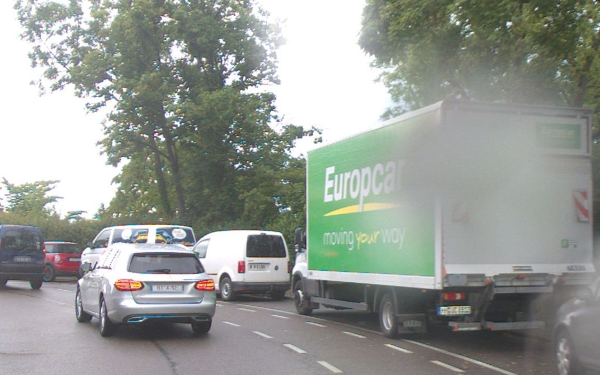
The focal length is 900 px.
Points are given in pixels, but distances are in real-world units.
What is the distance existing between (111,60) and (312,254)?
65.4 ft

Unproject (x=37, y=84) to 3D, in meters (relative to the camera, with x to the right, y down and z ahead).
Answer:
(-10.87, -4.05, 38.79)

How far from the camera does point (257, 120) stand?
33305 mm

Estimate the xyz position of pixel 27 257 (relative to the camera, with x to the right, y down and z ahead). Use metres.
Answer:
(-7.88, 1.95, 26.81)

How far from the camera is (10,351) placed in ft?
43.2

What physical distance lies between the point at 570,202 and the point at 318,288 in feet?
22.3

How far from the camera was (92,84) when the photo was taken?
36.6 m

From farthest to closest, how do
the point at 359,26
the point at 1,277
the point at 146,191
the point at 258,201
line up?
the point at 146,191, the point at 258,201, the point at 1,277, the point at 359,26

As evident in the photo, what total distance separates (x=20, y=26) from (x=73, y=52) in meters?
2.20

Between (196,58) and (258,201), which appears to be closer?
(258,201)

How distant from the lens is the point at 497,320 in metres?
13.2

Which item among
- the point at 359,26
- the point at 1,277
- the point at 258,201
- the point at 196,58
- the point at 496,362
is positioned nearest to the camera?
the point at 496,362

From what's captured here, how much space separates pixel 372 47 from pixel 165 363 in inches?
288

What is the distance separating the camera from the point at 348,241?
16.2 meters

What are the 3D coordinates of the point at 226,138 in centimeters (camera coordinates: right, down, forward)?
(-297, -188, 3730)

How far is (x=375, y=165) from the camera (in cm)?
1503

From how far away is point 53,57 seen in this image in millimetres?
37965

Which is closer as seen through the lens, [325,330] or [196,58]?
[325,330]

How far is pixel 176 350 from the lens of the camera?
1364 cm

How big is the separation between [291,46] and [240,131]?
6.00m

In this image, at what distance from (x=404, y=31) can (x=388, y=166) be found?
2808 millimetres

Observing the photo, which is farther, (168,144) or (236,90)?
(168,144)

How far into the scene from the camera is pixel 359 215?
15.6 metres
